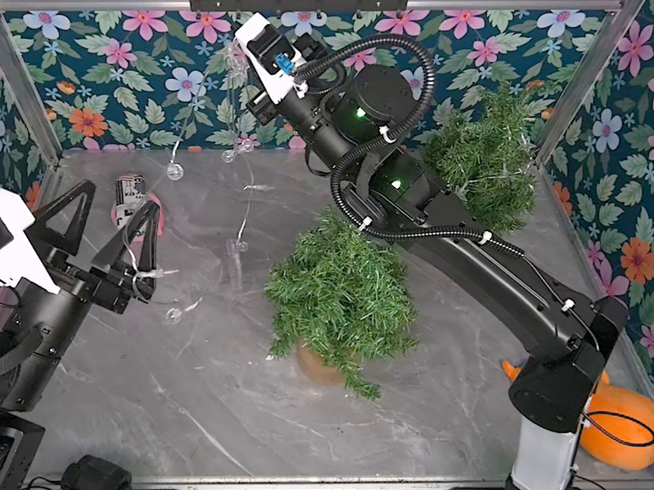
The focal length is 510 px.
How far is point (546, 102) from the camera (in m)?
1.160
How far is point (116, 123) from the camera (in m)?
1.197
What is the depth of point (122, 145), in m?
1.250
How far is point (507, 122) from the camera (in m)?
0.741
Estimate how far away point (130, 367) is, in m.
0.901
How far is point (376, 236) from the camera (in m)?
0.502
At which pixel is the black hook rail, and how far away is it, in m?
(236, 5), 0.933 m
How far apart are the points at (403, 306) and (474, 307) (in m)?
0.149
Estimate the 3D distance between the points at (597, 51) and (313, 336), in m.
0.840
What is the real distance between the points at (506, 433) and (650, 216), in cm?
47.7
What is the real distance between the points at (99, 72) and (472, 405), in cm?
96.3
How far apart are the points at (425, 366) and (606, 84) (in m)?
0.684
